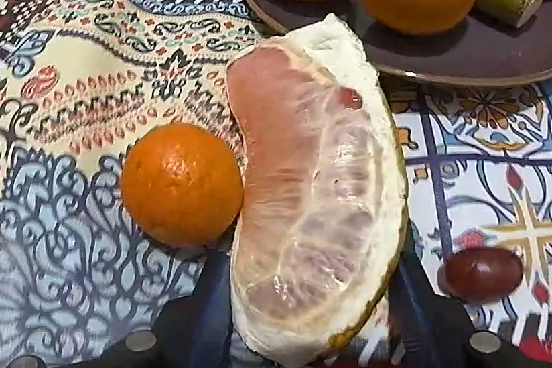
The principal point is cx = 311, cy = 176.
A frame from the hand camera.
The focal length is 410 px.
[request] Roughly where is the pomelo wedge relative to the camera, in cm? Use x forward, y right, z down for the axes and give x, y, z.
[reply] (11.3, 0.1, 2.0)
